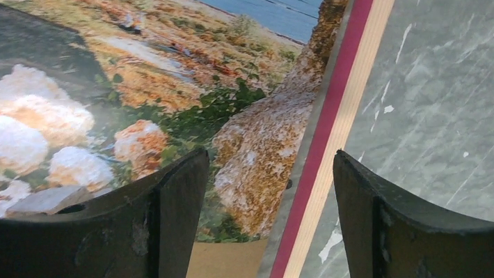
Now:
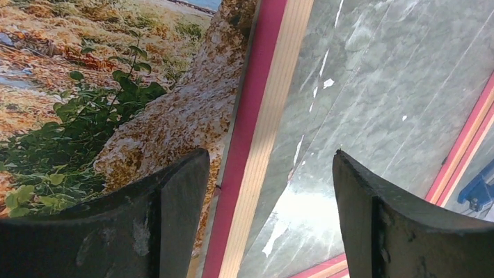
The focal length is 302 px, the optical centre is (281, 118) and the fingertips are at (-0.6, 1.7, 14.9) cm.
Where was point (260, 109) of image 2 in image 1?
[334, 120]
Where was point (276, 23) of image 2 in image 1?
[351, 56]
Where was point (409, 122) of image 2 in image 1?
[471, 160]
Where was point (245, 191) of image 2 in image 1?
[316, 191]
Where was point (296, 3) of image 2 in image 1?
[367, 42]
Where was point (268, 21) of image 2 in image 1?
[341, 53]
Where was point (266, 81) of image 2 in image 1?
[341, 99]
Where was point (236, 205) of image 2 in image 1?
[308, 204]
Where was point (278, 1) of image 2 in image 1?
[353, 40]
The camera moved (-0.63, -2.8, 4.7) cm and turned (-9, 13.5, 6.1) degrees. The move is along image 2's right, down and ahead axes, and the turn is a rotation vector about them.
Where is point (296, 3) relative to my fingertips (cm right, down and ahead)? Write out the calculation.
In image 1: (367, 42)
Lens distortion: small
With the camera's turn undone = (367, 42) rotated by (9, -13.5, -6.1) degrees = (285, -13)
Shift in y = -13 - 3 = -16 px
Pixels from centre = -13 - 118 = -131 px
Depth = (focal length * move down - pixels from centre * move ahead) / shift = (302 * (-2.8) - (-131) * 4.7) / (-16) = (-845.6 - (-615.7)) / (-16) = -229.9 / (-16) = 14.4 cm
Right of the camera = (x - centre x) * depth / focal length = (296 - 281) * 14.4 / 302 = 0.7 cm
Down from the camera = (y - centre y) * depth / focal length = (3 - 118) * 14.4 / 302 = -5.5 cm
Offset = (right, down, depth) - fingertips = (0.7, -5.5, 14.4) - (-0.6, 1.7, 14.9) = (1.3, -7.2, -0.5) cm
Between the fingers? no
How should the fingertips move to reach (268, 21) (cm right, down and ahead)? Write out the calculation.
In image 1: (341, 53)
Lens distortion: small
With the camera's turn undone = (341, 53) rotated by (9, -13.5, -6.1) degrees = (260, 0)
Shift in y = 0 - 21 = -21 px
Pixels from centre = 0 - 118 = -118 px
Depth = (focal length * move down - pixels from centre * move ahead) / shift = (302 * (-2.8) - (-118) * 4.7) / (-21) = (-845.6 - (-554.6)) / (-21) = -291 / (-21) = 13.9 cm
Right of the camera = (x - centre x) * depth / focal length = (268 - 281) * 13.9 / 302 = -0.6 cm
Down from the camera = (y - centre y) * depth / focal length = (21 - 118) * 13.9 / 302 = -4.5 cm
Offset = (right, down, depth) - fingertips = (-0.6, -4.5, 13.9) - (-0.6, 1.7, 14.9) = (0.0, -6.2, -1.0) cm
Between the fingers? no
